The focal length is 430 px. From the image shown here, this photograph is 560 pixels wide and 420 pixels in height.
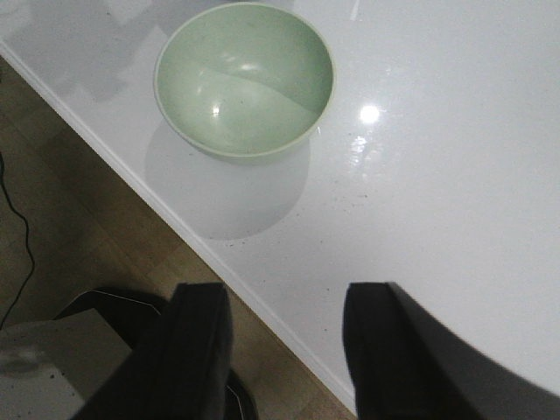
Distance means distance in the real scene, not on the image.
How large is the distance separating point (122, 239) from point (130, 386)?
1056mm

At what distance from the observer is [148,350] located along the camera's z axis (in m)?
0.086

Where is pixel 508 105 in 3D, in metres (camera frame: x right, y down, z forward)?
(0.206, -0.084, 0.387)

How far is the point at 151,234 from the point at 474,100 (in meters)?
0.860

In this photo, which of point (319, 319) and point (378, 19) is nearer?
point (319, 319)

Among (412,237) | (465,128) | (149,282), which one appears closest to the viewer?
(412,237)

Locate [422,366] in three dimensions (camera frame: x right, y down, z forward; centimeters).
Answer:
(2.7, 3.1, 8.1)

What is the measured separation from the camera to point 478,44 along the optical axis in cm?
41.0

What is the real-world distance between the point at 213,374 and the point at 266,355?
3.106 feet

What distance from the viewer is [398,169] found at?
1.194ft

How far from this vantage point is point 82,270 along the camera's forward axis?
1041 mm

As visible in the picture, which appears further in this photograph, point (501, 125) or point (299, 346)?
point (501, 125)

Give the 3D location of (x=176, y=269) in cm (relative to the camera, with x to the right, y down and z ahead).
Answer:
(-24.4, 16.8, 104.6)

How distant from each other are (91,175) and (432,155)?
97.3 cm

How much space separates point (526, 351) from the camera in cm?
31.6

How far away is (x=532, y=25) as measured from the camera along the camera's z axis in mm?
418

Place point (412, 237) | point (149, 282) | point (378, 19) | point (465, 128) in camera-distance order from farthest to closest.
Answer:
1. point (149, 282)
2. point (378, 19)
3. point (465, 128)
4. point (412, 237)

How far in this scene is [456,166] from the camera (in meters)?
0.366

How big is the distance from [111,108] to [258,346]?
739 millimetres

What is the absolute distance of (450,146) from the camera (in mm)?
372

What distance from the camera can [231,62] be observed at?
14.81 inches

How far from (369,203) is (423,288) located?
7.7cm
